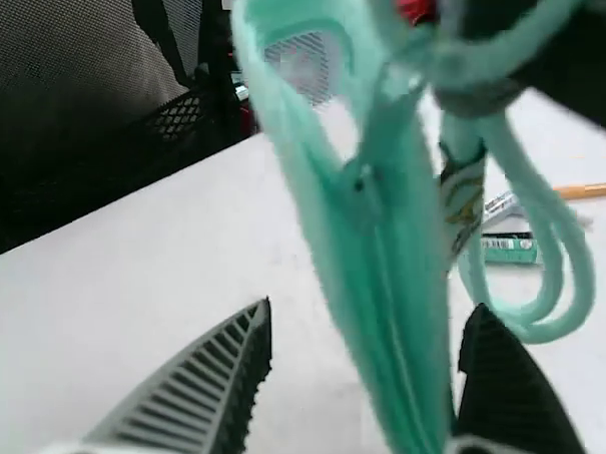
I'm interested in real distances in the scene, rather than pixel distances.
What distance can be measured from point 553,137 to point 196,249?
0.390m

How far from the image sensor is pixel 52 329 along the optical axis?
38.7cm

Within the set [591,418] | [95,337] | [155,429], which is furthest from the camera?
[95,337]

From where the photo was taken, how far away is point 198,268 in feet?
1.360

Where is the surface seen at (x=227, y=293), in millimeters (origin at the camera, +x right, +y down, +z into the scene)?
(-65, 57, 389)

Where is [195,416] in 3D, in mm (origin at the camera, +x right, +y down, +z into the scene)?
(-21, 37, 88)

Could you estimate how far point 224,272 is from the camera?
406 mm

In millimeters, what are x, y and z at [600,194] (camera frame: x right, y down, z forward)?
(270, -29, 415)

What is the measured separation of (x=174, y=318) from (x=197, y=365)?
291 millimetres

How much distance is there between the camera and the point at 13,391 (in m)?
0.349

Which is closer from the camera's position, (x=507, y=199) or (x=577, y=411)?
(x=577, y=411)

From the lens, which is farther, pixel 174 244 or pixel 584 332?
pixel 174 244

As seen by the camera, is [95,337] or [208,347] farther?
[95,337]

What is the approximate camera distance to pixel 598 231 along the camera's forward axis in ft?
1.263

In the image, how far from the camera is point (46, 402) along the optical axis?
0.338m

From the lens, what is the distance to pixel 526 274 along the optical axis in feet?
1.188

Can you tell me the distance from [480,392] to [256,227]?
35.5 centimetres

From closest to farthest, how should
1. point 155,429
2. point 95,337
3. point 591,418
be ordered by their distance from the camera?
point 155,429 → point 591,418 → point 95,337

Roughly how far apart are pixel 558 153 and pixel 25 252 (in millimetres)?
554

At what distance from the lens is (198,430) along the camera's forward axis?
8.6 centimetres

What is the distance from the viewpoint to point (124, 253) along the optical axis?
442 mm

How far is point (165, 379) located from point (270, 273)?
302 mm
